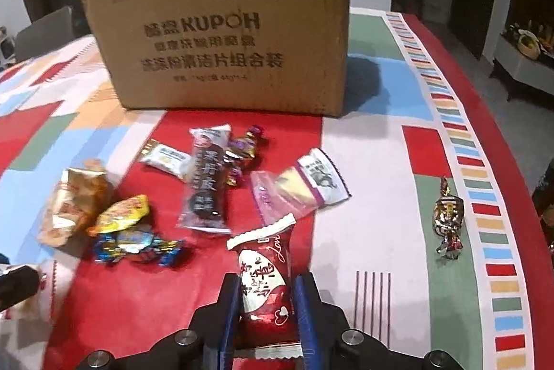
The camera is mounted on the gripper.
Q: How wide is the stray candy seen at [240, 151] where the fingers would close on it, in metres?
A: Looks like 0.021 m.
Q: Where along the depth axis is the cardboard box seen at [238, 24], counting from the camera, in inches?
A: 7.5 in.
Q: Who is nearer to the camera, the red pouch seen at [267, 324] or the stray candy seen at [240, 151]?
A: The red pouch, I think.
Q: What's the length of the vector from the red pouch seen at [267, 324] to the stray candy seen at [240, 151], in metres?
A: Straight line: 0.134 m.
